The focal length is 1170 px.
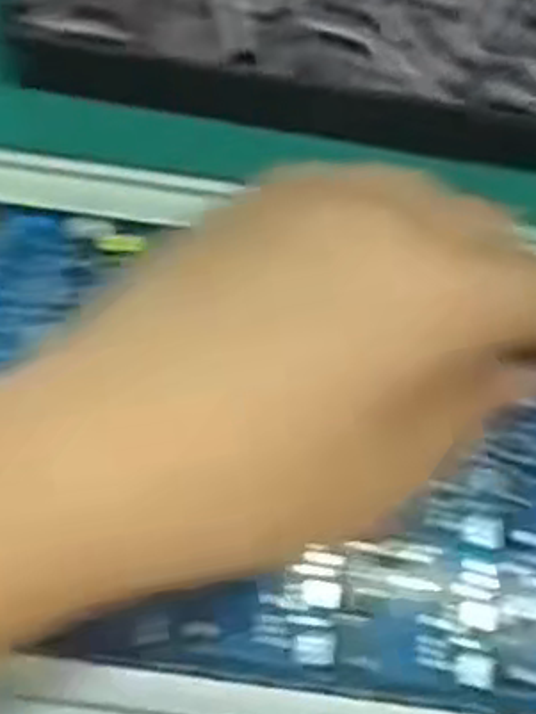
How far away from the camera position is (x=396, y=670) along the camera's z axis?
36.0cm

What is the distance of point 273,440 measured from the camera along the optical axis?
0.251m

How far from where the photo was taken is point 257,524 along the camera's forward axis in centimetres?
25.0

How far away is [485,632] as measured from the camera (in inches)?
14.41

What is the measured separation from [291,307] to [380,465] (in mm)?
39

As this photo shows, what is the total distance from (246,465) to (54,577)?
46mm

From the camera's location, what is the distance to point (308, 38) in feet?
1.240

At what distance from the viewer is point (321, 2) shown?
38.3 cm

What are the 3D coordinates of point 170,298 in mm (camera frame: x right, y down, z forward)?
(-21, -13, 254)

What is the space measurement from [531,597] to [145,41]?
211mm

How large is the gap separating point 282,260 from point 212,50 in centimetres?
14.3

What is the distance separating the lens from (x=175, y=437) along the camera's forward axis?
0.820 ft

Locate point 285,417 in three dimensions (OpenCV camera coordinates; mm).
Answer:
(4, 13, 252)

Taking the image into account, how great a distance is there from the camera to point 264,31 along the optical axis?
377 millimetres

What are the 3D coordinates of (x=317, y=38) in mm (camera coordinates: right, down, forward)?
(16, -104, 379)

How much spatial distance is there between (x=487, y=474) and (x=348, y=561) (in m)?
0.052

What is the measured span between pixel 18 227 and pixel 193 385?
0.145 meters

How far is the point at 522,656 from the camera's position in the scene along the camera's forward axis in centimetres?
36.6
